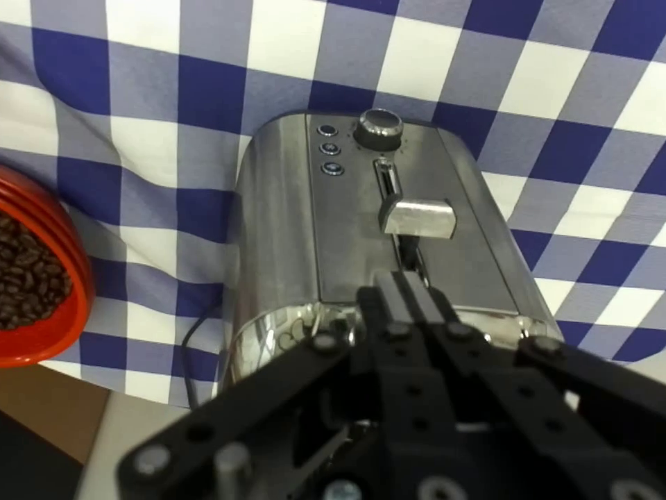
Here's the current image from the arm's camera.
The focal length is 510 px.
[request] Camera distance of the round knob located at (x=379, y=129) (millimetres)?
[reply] about 278 millimeters
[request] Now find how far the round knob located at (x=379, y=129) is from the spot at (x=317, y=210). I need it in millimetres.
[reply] about 68 millimeters
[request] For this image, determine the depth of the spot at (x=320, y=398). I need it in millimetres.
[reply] about 117 millimeters
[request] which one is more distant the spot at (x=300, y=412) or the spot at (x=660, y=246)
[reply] the spot at (x=660, y=246)
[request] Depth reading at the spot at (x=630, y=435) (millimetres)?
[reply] about 109 millimeters
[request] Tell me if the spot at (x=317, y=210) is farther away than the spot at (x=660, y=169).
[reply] no
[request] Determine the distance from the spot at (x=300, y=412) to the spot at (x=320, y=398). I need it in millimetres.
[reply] about 9 millimeters
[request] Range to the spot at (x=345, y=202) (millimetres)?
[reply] about 248 millimeters
